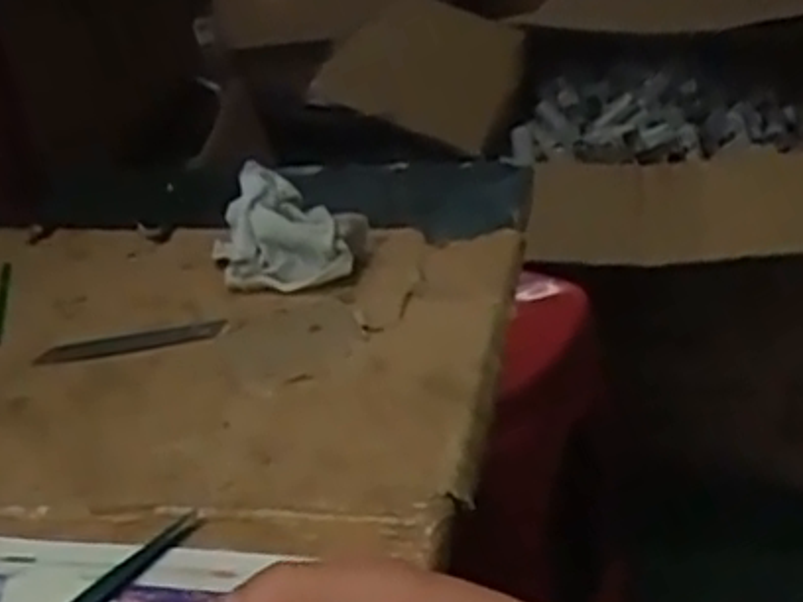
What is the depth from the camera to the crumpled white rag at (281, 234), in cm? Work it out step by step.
Opposite edges: (225, 212), (352, 271)
Physical span across the line of sight ≈ 8.1 cm
Span in the image = sqrt((352 - 225)^2 + (271 - 212)^2) = 140 px
Focal length ≈ 1110 px
Depth = focal length * physical span / span in the image = 1110 * 8.1 / 140 = 64.2 cm
